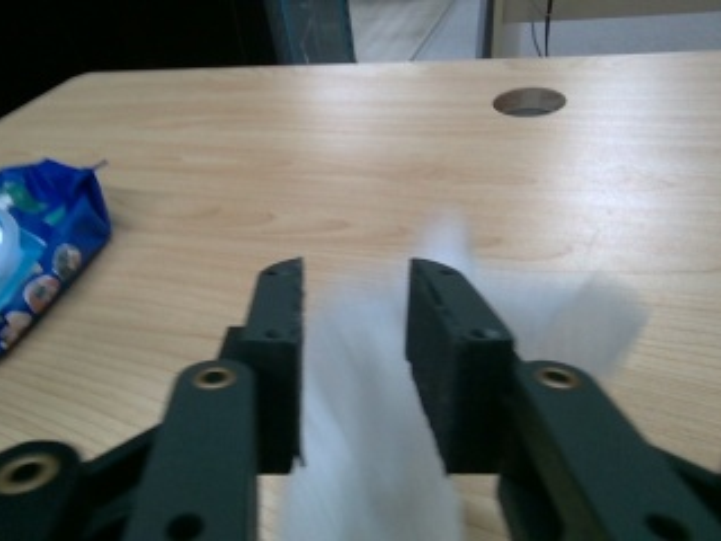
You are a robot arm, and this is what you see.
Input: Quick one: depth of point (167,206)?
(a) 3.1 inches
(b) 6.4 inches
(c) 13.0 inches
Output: c
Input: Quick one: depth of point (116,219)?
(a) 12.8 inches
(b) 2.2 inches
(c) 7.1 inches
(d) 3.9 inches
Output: a
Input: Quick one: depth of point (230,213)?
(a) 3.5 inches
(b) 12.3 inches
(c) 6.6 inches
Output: b
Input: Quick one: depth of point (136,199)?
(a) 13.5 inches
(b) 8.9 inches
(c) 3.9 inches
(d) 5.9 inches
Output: a
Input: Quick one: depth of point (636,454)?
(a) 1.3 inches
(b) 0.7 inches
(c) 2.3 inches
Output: c
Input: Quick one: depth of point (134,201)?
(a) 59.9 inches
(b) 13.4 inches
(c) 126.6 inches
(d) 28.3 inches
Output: b
